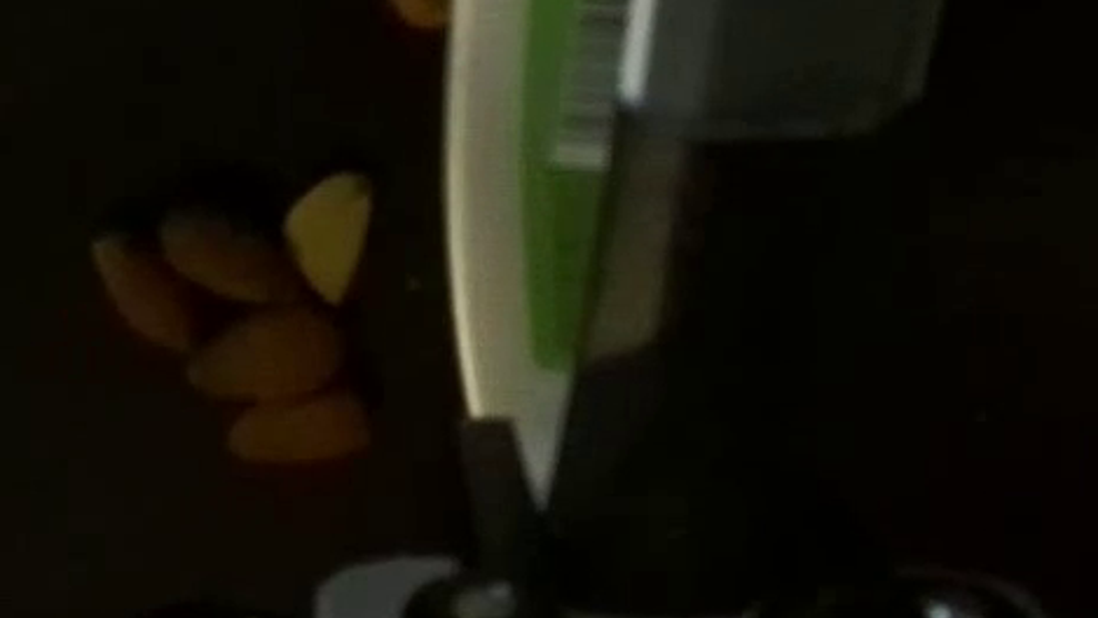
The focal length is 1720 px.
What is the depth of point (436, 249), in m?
0.200
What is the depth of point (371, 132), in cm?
19.2
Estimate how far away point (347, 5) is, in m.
0.184
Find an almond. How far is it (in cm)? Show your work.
Location: (277, 356)
Opposite edges: (195, 354), (342, 354)
Size in pixels = 342 - 195 = 147 px
Physical size: about 1.8 cm
Depth = focal length * physical size / size in pixels = 1720 * 1.8 / 147 = 21.1 cm
